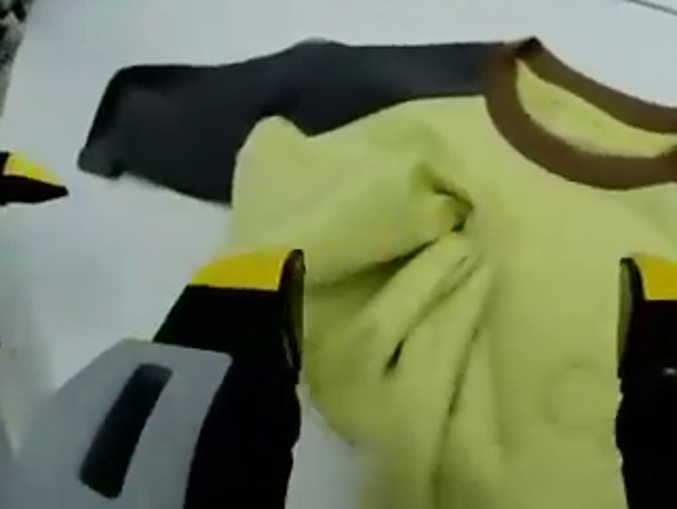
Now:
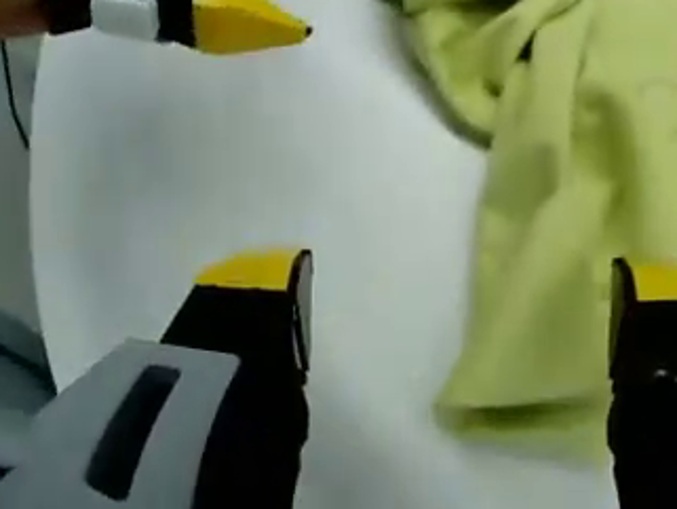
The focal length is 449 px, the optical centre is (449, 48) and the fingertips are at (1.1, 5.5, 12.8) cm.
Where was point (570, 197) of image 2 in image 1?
out of view
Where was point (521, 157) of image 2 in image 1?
[388, 495]
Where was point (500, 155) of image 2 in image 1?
[370, 482]
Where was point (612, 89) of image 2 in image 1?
[502, 408]
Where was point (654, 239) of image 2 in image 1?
out of view
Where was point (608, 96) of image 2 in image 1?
[494, 422]
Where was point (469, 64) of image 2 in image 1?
[331, 371]
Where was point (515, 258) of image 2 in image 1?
out of view
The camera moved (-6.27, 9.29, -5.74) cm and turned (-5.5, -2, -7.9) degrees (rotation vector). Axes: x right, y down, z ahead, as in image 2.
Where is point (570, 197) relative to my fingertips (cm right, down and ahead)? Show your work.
In image 1: out of view, so can't triangulate
Depth by eye: about 14.8 cm
Right of the camera: about 4.2 cm
Down from the camera: about 5.2 cm
Offset = (right, down, depth) - fingertips = (4.2, 5.2, 14.8) - (1.1, 5.5, 12.8) = (3.1, -0.3, 2.0) cm
Between the fingers? no
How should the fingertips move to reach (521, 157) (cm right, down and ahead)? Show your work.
In image 1: (388, 495)
Lens distortion: too large to triangulate
Depth by eye: about 16.3 cm
Right of the camera: about 2.7 cm
Down from the camera: about 4.1 cm
Offset = (right, down, depth) - fingertips = (2.7, 4.1, 16.3) - (1.1, 5.5, 12.8) = (1.6, -1.4, 3.5) cm
Between the fingers? no
